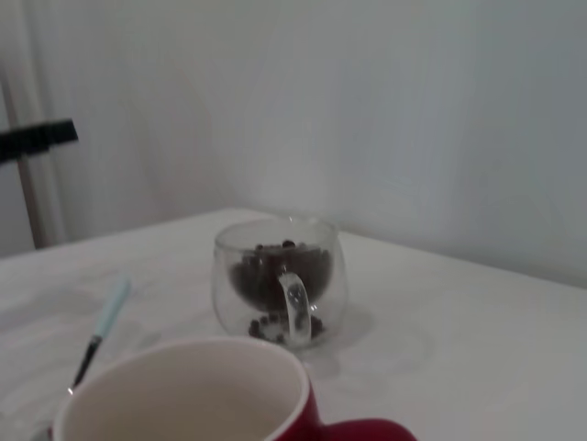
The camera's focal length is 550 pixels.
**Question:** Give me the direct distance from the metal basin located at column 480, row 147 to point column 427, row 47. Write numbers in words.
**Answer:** not in this picture

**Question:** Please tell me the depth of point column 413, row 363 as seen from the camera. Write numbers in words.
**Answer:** three hundred sixty-seven millimetres

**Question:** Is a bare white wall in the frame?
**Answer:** yes

